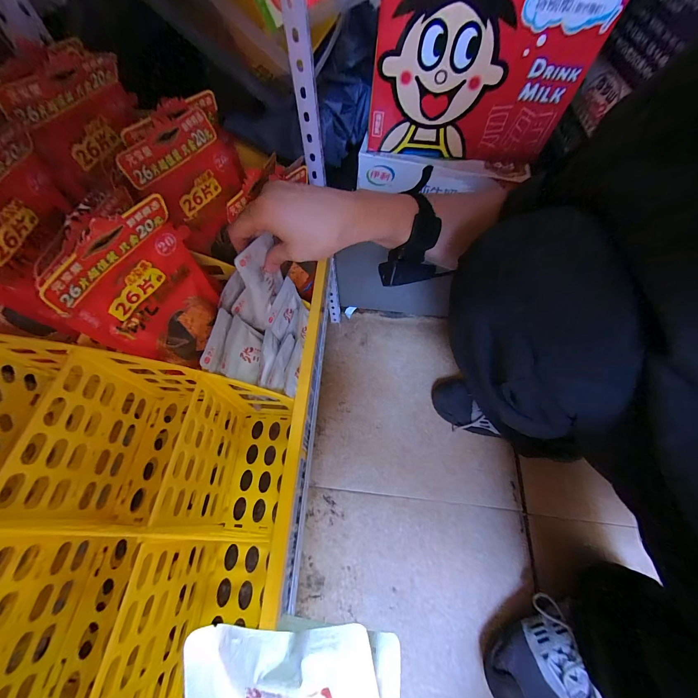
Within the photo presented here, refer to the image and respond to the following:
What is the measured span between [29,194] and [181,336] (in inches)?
6.91

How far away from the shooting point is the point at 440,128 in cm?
43.3

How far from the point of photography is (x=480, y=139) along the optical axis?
1.461 feet

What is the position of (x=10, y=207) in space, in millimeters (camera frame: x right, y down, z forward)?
(-293, -123, 260)

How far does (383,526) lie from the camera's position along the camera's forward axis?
543 millimetres

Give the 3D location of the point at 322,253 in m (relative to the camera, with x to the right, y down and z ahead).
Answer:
(-0.028, -0.102, 0.320)

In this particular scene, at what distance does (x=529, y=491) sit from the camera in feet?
1.87

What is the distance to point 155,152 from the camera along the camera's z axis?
315 millimetres

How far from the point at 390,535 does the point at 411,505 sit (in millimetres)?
63

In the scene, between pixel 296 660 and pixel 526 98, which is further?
pixel 526 98

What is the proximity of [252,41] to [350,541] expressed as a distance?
2.372 feet

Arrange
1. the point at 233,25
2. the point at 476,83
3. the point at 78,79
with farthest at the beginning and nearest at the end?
the point at 476,83
the point at 233,25
the point at 78,79

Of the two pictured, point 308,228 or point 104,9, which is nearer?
point 308,228

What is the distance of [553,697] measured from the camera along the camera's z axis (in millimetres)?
403

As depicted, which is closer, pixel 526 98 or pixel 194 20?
pixel 194 20

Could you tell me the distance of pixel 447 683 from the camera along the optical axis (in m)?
0.43

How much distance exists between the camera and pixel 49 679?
0.879 feet

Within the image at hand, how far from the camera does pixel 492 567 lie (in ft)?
1.66

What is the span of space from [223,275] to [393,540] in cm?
52.3

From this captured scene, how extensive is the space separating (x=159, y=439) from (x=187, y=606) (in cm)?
18.2

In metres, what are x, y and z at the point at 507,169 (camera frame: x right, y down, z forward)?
(0.245, -0.278, 0.463)

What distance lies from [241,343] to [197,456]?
13.6 centimetres

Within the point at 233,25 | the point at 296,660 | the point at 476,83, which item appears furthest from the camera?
the point at 476,83
